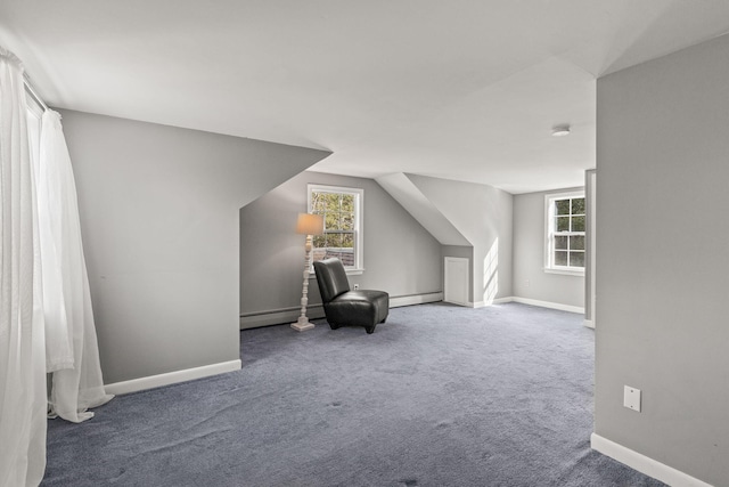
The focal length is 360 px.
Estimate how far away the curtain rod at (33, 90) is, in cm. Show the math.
Edges: (23, 73), (47, 108)
Real size ≈ 24.8 cm
Size in pixels = √((47 - 23)² + (108 - 73)²) = 42 px
Distance from the camera = focal length · real size / size in pixels = 360 · 24.8 / 42 = 212.6 cm
